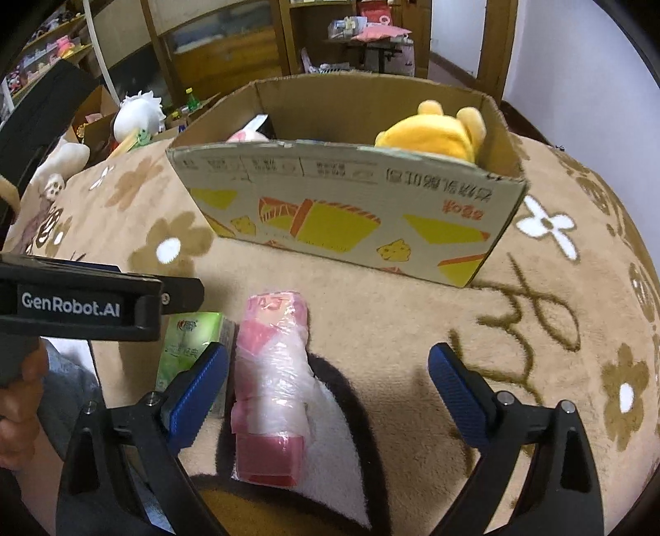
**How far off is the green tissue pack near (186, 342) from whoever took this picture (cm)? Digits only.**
15.4

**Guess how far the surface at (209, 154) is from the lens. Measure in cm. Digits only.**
13.9

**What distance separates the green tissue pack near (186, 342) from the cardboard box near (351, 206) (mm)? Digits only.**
144

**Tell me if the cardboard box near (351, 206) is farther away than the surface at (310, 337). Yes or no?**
No.

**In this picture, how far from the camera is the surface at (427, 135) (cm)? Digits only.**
15.7

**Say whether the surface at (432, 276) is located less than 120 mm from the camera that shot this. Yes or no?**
No.

